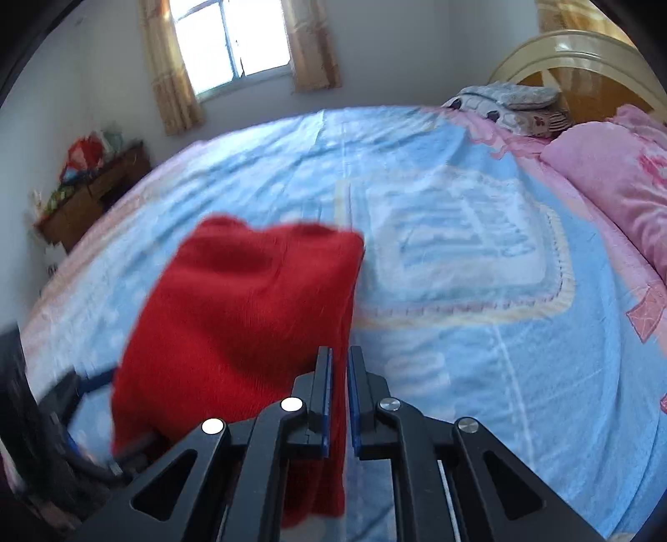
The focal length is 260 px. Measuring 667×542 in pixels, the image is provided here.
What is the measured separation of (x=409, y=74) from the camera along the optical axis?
4.432 ft

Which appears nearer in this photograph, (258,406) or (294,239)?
(258,406)

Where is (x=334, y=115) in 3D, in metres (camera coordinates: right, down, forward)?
(-0.001, -0.739, 0.921)

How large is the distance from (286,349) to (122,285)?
0.347 m

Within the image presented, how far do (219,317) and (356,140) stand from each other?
0.566 m

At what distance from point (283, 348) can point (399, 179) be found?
0.331m

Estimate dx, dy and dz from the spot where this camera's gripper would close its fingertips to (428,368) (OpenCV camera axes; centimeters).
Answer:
(6.6, 2.1, 3.9)

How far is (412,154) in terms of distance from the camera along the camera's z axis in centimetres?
43.9

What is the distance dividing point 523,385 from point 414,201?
0.256 m

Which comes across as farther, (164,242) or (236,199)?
(236,199)

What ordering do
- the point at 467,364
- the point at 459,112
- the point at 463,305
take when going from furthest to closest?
the point at 459,112 > the point at 463,305 > the point at 467,364

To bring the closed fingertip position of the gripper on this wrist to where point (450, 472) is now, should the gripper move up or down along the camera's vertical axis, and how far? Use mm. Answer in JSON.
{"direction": "down", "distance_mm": 17}

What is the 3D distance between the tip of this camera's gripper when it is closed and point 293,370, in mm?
25

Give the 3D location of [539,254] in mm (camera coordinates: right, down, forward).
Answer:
(227, -37, 216)

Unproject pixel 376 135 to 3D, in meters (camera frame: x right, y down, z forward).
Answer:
(0.106, -0.389, 0.568)

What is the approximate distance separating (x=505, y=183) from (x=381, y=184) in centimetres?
21.1

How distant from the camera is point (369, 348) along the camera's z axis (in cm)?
18.9

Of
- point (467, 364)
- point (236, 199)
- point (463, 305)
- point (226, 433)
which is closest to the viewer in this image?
point (226, 433)

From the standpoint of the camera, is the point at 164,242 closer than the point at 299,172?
Yes

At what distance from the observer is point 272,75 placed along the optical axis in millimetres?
1426

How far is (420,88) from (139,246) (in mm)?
2039

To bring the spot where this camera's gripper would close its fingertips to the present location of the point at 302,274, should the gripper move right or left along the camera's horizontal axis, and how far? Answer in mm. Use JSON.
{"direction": "left", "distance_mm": 24}

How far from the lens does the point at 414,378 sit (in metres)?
0.165

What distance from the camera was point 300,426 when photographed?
72 mm

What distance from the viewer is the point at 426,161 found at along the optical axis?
0.408 m

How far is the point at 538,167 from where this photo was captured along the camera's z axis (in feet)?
1.216

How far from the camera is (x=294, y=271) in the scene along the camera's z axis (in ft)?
0.606
